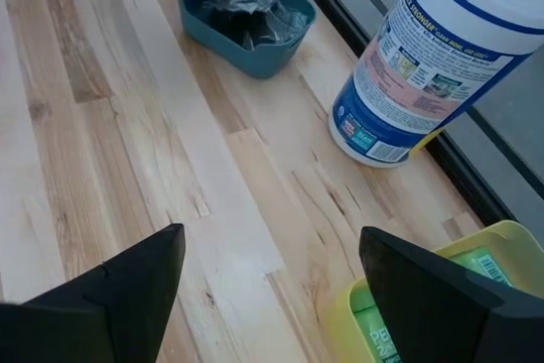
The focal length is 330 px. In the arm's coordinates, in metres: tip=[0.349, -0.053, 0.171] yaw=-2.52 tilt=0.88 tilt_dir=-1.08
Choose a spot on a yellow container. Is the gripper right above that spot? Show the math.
Yellow container: at (507, 238)
Spot straight below the gripper: (219, 316)
Gap right in the picture ~ 0.242 m
Gap up in the picture ~ 0.059 m
Picture right, in the arm's axes = (cos(yaw), sin(yaw)) = (cos(-2.52), sin(-2.52)) = (-0.813, -0.582)
Picture up, in the arm's axes = (-sin(yaw), cos(yaw)) = (0.582, -0.813)
Move = gap right * picture right + gap up * picture up = 0.242 * (-0.813, -0.582) + 0.059 * (0.582, -0.813) = (-0.162, -0.189) m
Goal = tip + move = (0.349, -0.053) + (-0.162, -0.189) = (0.187, -0.242) m
Length of the move = sqrt((-0.162)**2 + (-0.189)**2) = 0.249 m
Lined up (within 0.02 m)? 0.249 >= 0.02, so no
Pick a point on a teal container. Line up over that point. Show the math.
Teal container: at (260, 62)
Spot straight below the gripper: (219, 316)
Gap right in the picture ~ 0.033 m
Gap up in the picture ~ 0.262 m
Picture right, in the arm's axes = (cos(yaw), sin(yaw)) = (cos(-2.52), sin(-2.52)) = (-0.813, -0.582)
Picture up, in the arm's axes = (-sin(yaw), cos(yaw)) = (0.582, -0.813)
Move = gap right * picture right + gap up * picture up = 0.033 * (-0.813, -0.582) + 0.262 * (0.582, -0.813) = (0.126, -0.232) m
Goal = tip + move = (0.349, -0.053) + (0.126, -0.232) = (0.475, -0.285) m
Length of the move = sqrt(0.126**2 + (-0.232)**2) = 0.264 m
Lined up to begin with (within 0.02 m)? 0.264 >= 0.02, so no
